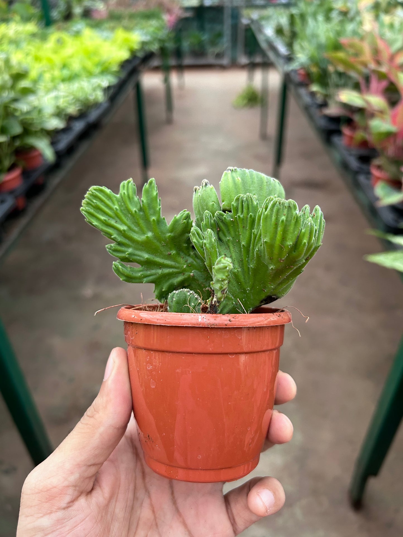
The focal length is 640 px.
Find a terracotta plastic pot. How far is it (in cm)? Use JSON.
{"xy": [203, 388], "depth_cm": 30.3}
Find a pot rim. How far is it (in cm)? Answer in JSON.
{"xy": [204, 318], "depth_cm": 29.1}
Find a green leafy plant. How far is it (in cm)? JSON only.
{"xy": [212, 245], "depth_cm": 29.6}
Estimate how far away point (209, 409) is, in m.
0.306
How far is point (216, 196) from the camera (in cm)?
32.1
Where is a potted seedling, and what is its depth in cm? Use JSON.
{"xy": [205, 314], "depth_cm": 29.2}
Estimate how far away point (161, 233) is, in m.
0.325
